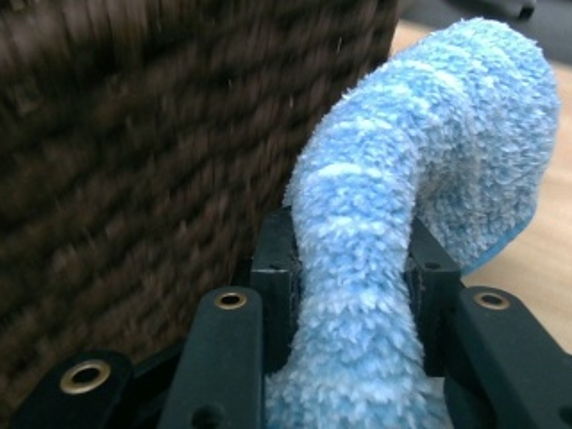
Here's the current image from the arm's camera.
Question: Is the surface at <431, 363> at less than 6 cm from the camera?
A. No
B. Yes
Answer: A

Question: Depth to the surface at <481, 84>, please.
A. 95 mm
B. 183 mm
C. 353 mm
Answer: A

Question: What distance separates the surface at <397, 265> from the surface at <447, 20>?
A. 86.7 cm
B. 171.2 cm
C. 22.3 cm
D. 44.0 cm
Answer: B

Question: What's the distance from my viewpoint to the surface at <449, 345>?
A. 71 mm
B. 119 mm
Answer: A

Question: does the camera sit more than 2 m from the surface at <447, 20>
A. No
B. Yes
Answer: A

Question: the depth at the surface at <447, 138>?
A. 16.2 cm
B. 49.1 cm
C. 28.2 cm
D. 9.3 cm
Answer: D

